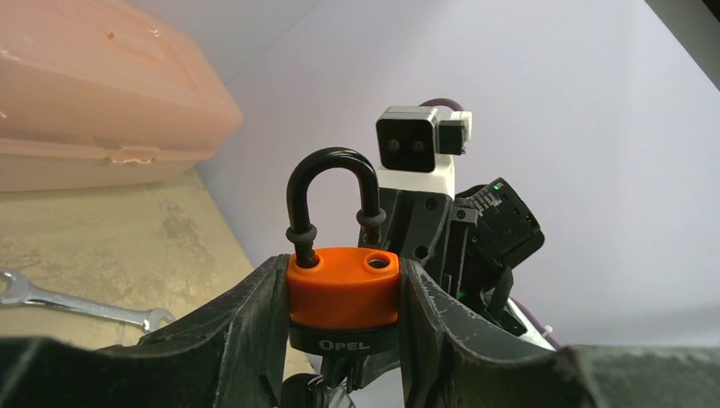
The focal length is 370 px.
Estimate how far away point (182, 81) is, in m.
0.539
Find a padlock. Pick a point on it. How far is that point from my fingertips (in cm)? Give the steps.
Where the fingertips would meet: pixel (345, 267), depth: about 14.8 cm
Padlock: pixel (343, 280), depth: about 12.2 cm
Forward = object depth - fingertip depth = 12.2 - 14.8 = -2.6 cm
Right of the fingertips: about 0.1 cm
Down from the fingertips: about 0.0 cm
Straight-line distance = sqrt(forward^2 + right^2 + down^2) = sqrt((-2.6)^2 + 0.1^2 + 0.0^2) = 2.6 cm
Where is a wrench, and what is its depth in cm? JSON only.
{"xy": [23, 293], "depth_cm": 38.9}
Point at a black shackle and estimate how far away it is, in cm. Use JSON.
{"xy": [334, 157], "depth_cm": 11.4}
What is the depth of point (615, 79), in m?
0.678
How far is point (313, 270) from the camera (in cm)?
12.7
